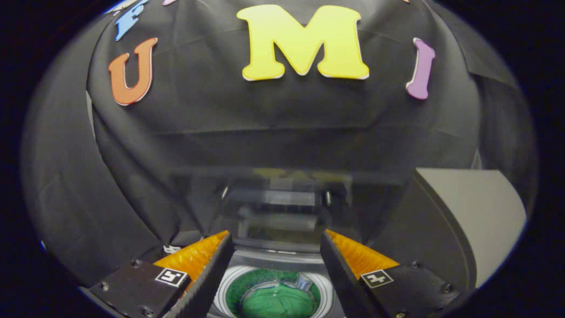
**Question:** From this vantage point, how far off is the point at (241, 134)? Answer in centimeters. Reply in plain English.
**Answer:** Measured from the camera, the point at (241, 134) is 53.7cm away.

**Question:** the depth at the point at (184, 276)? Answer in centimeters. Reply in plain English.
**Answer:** From where the picture was taken, the point at (184, 276) is about 6.0cm away.

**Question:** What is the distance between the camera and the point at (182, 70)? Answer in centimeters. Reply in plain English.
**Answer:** The distance between the lens and the point at (182, 70) is 41.5cm.

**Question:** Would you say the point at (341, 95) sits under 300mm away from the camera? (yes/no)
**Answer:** no

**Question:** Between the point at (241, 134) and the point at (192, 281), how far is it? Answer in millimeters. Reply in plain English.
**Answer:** The point at (192, 281) and the point at (241, 134) are 511mm apart.

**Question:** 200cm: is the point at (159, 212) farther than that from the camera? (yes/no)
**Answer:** no

